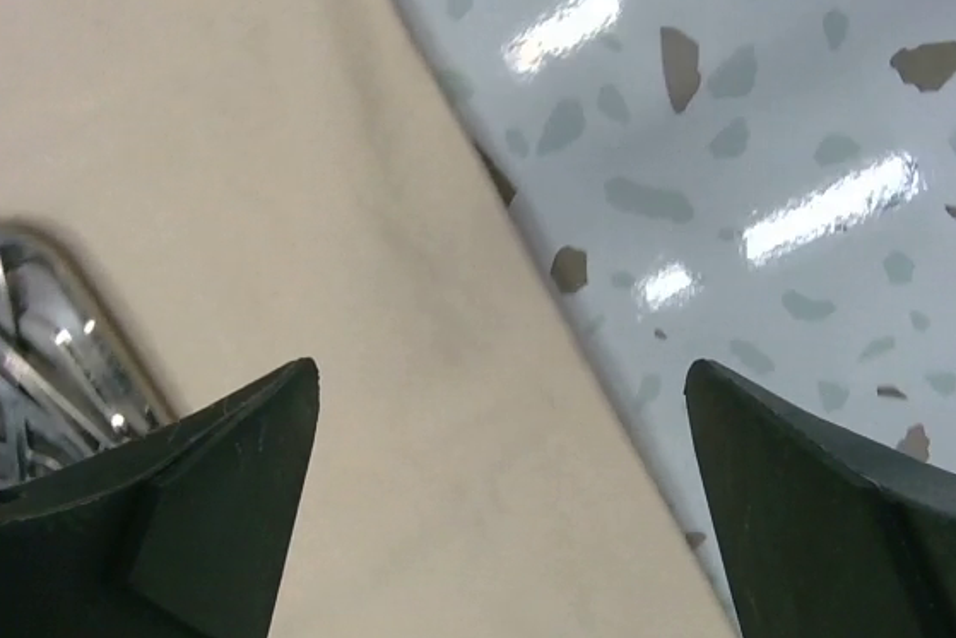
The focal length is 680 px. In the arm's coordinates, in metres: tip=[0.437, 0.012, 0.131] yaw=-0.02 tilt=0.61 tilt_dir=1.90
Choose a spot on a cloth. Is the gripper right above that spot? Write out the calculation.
Cloth: at (192, 89)
Where the gripper would land: (573, 257)
Offset right in the picture ≈ -0.147 m
Offset up in the picture ≈ 0.060 m
Picture right, in the arm's axes = (cos(yaw), sin(yaw)) = (cos(-0.02), sin(-0.02)) = (1.000, -0.020)
Picture up, in the arm's axes = (-sin(yaw), cos(yaw)) = (0.020, 1.000)
Move = offset right * picture right + offset up * picture up = -0.147 * (1.000, -0.020) + 0.060 * (0.020, 1.000) = (-0.146, 0.063) m
Target = tip + move = (0.437, 0.012) + (-0.146, 0.063) = (0.291, 0.075) m
Distance to move = sqrt((-0.146)^2 + 0.063^2) = 0.159 m
Lined up (within 0.02 m)? 0.159 >= 0.02, so no
